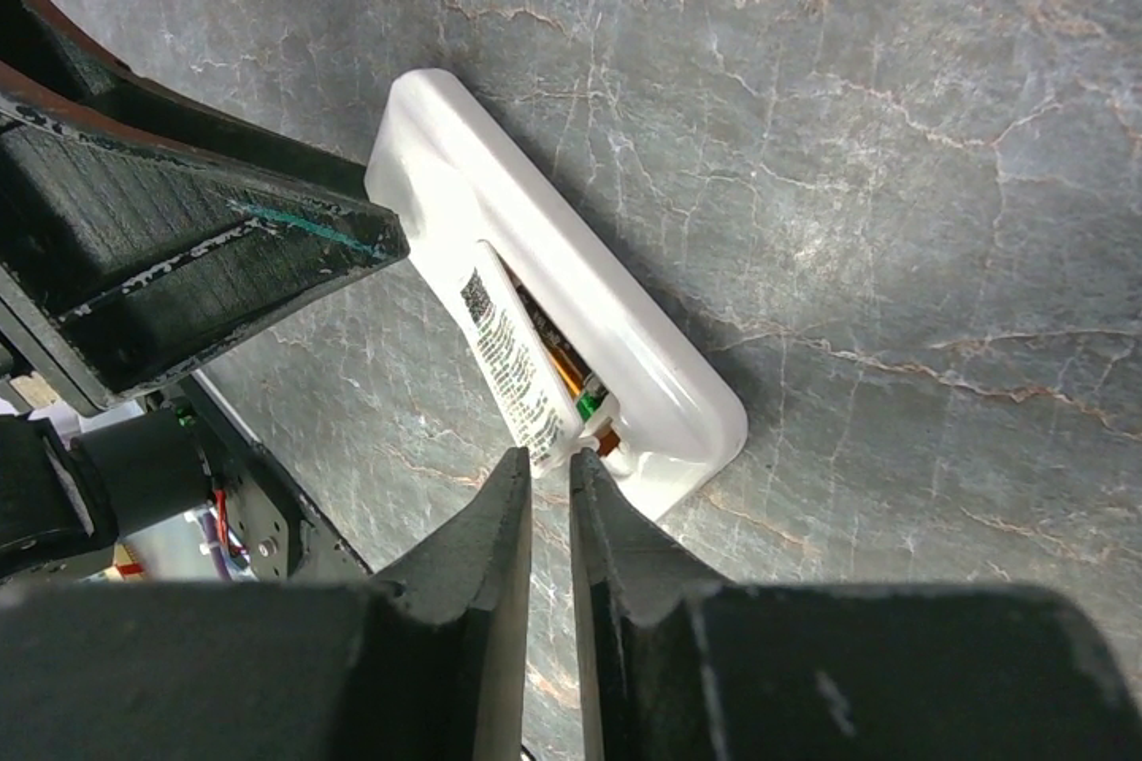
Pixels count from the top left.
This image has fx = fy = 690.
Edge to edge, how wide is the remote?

0.04 m.

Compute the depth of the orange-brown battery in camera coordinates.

0.16 m.

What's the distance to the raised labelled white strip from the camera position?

0.16 m.

